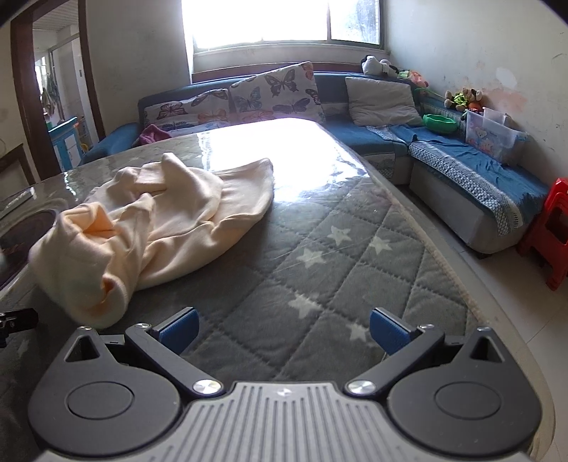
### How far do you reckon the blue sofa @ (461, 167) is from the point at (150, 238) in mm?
1423 mm

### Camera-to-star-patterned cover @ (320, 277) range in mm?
199 mm

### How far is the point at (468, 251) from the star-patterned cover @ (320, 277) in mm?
1335 mm

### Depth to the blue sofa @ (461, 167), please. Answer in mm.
1108 mm

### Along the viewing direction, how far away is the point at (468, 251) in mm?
1146 mm

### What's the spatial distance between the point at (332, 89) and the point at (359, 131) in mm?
487 mm

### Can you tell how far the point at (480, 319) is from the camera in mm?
153 mm

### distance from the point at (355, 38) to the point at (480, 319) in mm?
3115 mm

